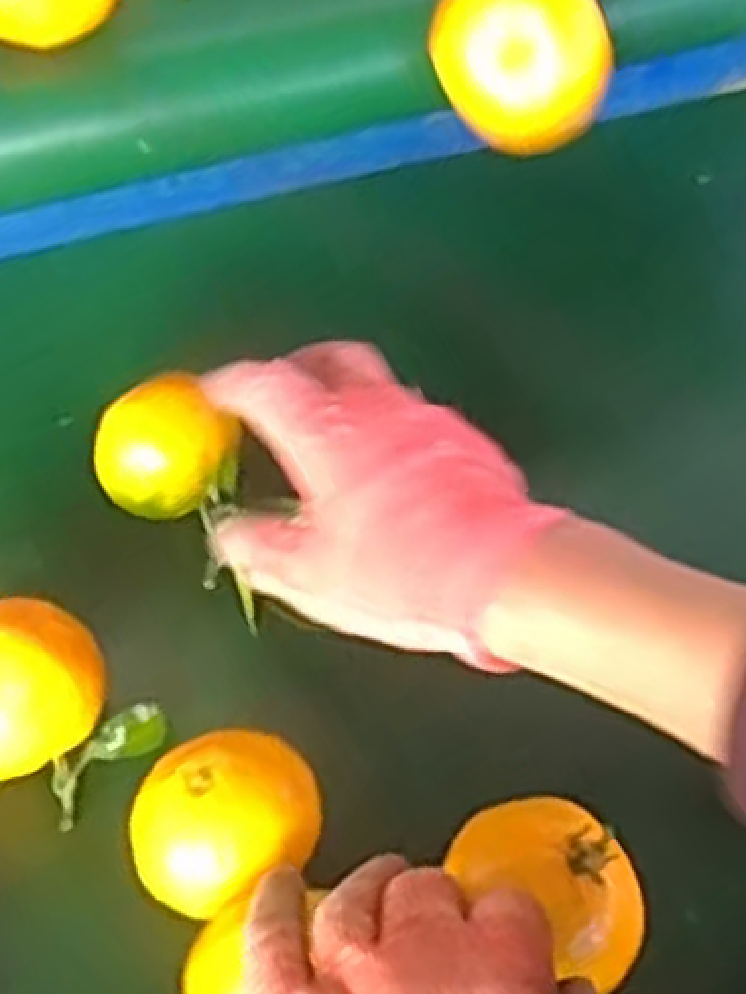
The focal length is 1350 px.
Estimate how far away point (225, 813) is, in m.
0.433
